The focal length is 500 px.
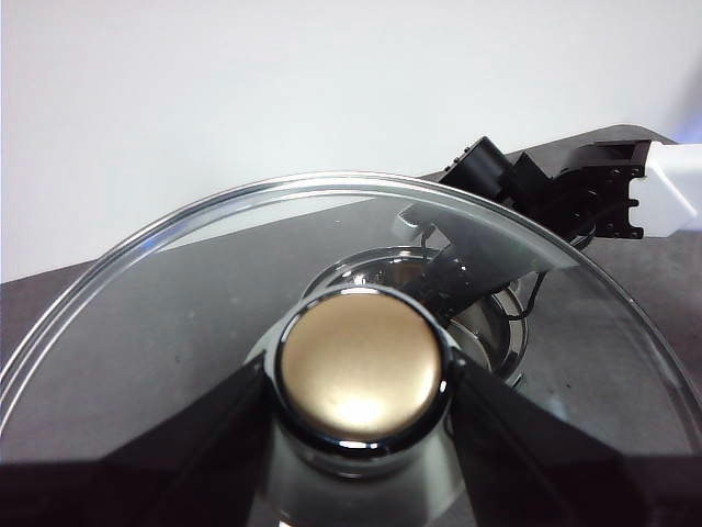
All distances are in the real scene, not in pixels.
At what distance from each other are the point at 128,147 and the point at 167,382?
352mm

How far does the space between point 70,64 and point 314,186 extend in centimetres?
61.5

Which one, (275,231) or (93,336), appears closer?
(93,336)

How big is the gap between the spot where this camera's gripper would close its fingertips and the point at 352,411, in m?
0.04

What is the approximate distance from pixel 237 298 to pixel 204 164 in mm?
229

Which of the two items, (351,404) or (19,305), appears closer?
(351,404)

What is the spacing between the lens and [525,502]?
0.265 ft

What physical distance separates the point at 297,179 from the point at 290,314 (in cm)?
8.8

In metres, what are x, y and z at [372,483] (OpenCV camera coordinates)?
(0.003, 0.048, 0.110)

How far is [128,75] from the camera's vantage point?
2.216 ft

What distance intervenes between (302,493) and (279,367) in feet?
0.11

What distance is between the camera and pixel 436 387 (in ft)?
0.34

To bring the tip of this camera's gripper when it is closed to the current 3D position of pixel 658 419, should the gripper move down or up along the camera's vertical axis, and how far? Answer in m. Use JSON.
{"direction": "down", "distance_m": 0.144}

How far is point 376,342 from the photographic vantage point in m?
0.11

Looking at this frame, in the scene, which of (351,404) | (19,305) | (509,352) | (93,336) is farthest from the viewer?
(19,305)

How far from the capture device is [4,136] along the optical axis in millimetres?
661

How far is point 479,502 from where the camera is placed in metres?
0.10

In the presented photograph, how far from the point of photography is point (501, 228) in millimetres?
201

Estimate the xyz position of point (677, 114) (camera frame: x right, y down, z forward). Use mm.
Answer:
(741, -349, 1165)

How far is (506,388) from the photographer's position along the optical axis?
0.10 meters

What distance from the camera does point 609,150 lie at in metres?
0.36

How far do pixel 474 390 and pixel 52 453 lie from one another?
611mm

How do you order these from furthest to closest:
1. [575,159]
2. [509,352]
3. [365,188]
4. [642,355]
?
[509,352] → [575,159] → [365,188] → [642,355]

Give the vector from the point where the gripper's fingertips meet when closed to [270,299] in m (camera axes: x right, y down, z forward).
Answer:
(-0.130, 0.024, 0.597)

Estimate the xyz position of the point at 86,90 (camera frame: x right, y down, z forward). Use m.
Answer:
(-0.364, -0.231, 0.667)

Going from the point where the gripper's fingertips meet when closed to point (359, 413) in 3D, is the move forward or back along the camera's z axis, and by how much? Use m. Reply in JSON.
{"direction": "back", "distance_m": 0.035}

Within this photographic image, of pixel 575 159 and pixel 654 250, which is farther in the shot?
pixel 654 250
